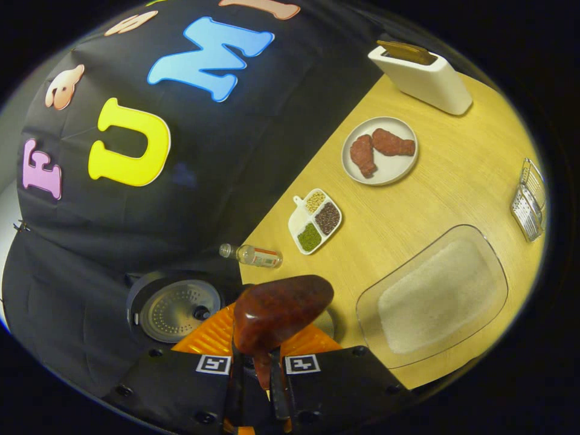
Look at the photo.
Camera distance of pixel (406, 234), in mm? It's about 324 mm away.
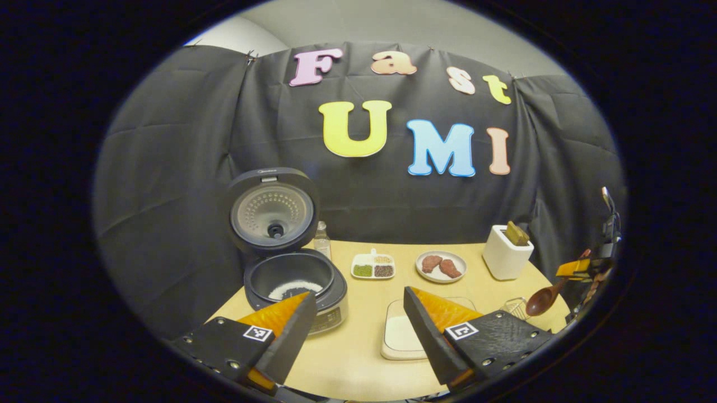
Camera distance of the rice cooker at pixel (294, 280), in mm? It's about 480 mm away.
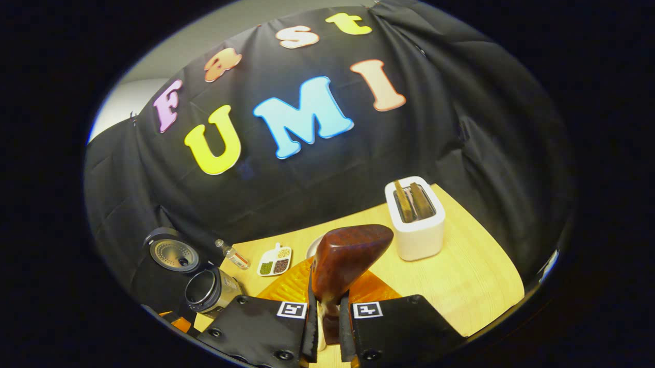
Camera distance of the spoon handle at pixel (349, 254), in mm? It's about 63 mm away.
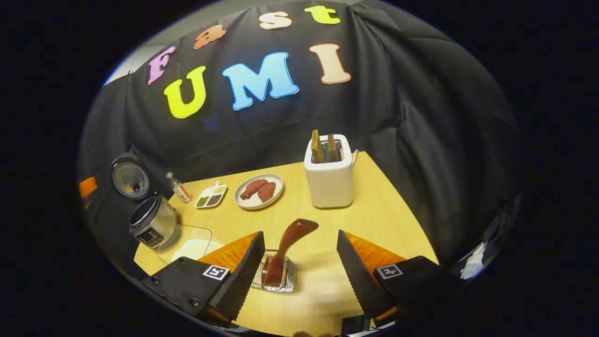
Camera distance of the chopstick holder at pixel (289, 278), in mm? It's about 207 mm away.
